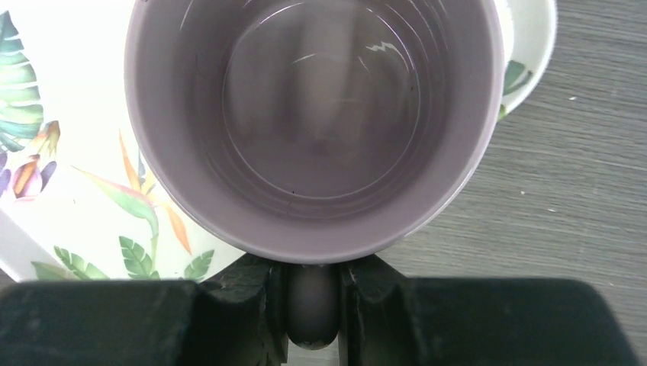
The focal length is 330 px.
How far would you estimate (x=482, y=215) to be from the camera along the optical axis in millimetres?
195

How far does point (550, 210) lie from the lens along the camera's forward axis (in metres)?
0.20

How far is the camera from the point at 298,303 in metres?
0.10

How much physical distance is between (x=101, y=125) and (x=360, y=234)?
159 mm

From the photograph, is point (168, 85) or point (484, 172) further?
point (484, 172)

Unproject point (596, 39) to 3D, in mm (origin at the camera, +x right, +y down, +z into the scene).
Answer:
(149, -80, 176)

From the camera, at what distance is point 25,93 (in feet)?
0.56

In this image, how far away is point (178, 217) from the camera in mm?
187

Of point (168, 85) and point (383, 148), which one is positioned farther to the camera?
point (383, 148)

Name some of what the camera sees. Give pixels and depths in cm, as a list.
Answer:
- mauve cup (313,130): 16.0 cm
- tray (69,152): 17.8 cm

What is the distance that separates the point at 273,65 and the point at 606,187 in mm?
202

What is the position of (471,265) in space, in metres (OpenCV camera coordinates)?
(0.093, 0.048, 0.201)

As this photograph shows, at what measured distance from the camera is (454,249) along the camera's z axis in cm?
19.9

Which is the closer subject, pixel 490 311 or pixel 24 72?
pixel 490 311

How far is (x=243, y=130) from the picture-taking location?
15.6 centimetres

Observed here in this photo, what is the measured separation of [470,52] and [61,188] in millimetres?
211

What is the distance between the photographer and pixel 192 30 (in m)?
0.10

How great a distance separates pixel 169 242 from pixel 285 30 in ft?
0.43
